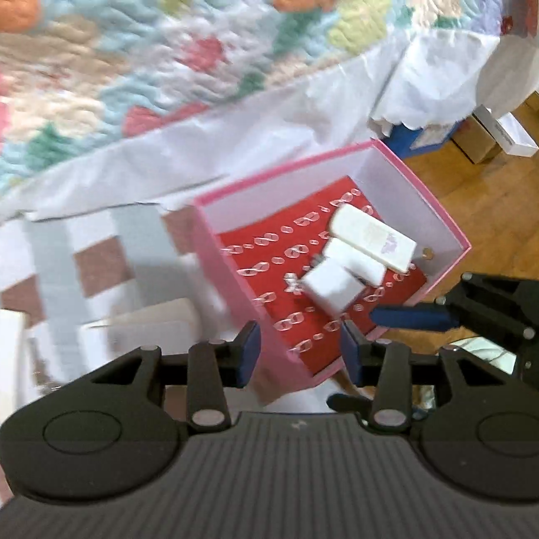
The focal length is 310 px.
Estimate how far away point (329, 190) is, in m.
0.450
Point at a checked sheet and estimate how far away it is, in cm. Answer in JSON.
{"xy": [44, 265], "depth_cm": 30.8}
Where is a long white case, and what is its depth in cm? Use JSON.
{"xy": [370, 238], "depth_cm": 41.1}
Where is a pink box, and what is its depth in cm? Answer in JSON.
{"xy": [227, 265], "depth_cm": 26.7}
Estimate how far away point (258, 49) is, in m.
0.267
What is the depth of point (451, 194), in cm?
60.4
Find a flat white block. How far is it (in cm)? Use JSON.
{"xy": [355, 258], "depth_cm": 40.2}
